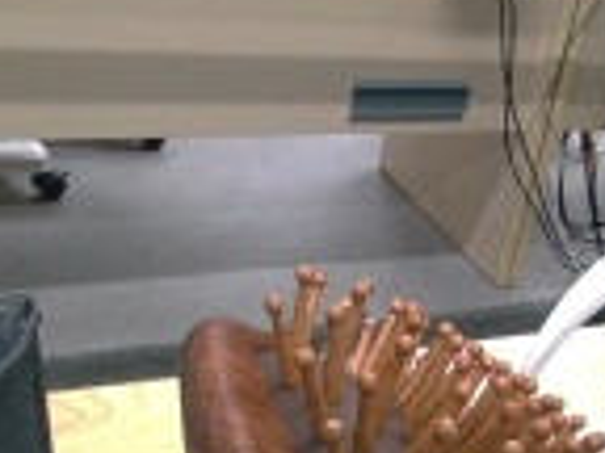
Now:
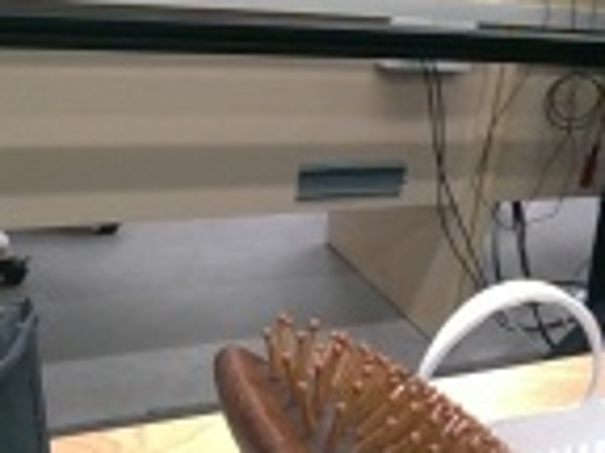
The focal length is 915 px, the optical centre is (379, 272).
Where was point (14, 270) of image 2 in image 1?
[53, 185]
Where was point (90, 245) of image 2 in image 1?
[132, 161]
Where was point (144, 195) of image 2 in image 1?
[187, 108]
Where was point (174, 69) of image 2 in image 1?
out of view
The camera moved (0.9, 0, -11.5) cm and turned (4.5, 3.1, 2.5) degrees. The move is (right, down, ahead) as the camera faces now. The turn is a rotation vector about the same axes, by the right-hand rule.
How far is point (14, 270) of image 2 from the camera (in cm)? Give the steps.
Same point in image 1: (53, 185)
Lens distortion: small
Corrected for the turn = (53, 185) rotated by (-4.5, -3.1, -2.5) degrees = (-5, 272)
Shift in x = -5 − 14 = -19 px
Pixels from centre = -5 − 379 = -384 px
Depth = (focal length × move right − pixels from centre × move ahead) ÷ shift = (915 × 0.9 − (-384) × (-11.5)) ÷ (-19) = (823.5 − 4416) ÷ (-19) = -3592.5 ÷ (-19) = 189.1 cm
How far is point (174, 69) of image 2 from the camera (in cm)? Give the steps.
Same point in image 1: out of view, so can't triangulate
Depth by eye ≈ 139.6 cm
